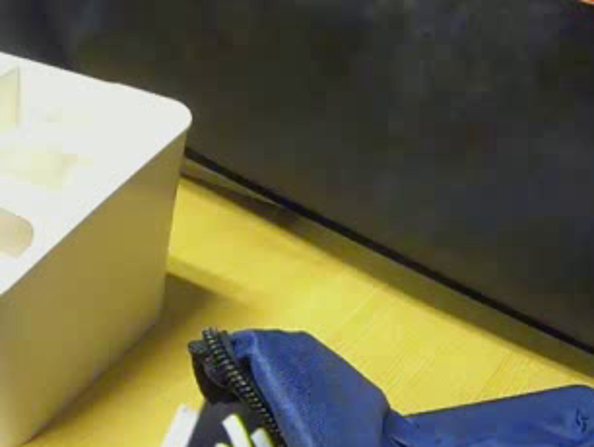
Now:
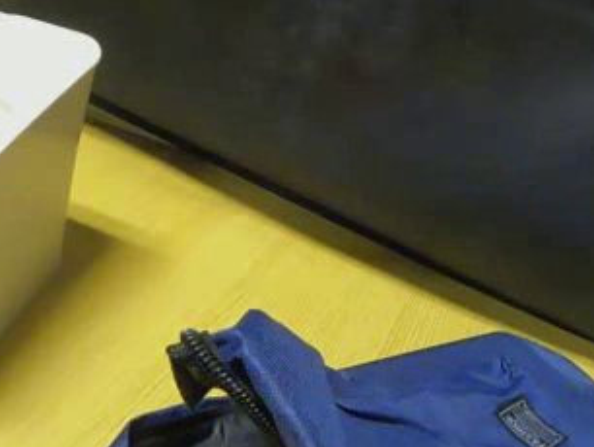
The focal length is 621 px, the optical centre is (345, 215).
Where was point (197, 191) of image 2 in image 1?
[300, 250]
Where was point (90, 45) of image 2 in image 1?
[180, 109]
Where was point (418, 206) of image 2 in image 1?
[516, 262]
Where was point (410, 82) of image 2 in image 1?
[499, 137]
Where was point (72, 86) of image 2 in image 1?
[166, 147]
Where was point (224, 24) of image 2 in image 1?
[318, 86]
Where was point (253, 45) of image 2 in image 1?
[347, 106]
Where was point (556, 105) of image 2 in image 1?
out of view
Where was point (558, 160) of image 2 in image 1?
out of view
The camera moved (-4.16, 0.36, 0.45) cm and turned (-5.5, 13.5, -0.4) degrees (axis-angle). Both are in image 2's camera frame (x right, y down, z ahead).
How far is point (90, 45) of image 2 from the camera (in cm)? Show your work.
Same point in image 1: (180, 109)
Lens distortion: too large to triangulate
Estimated depth: about 37.7 cm
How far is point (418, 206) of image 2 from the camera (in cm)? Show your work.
Same point in image 1: (516, 262)
Lens distortion: too large to triangulate
Estimated depth: about 53.6 cm
